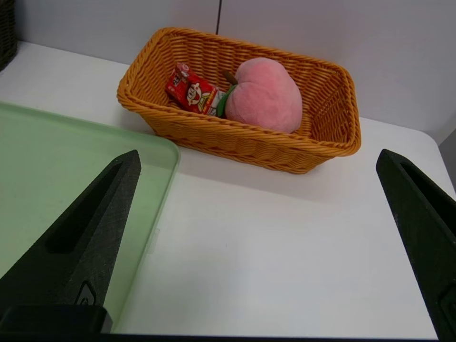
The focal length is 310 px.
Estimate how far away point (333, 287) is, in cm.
33.3
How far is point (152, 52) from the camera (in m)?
0.419
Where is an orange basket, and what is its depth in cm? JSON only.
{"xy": [257, 147], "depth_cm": 37.9}
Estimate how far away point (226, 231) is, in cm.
35.6
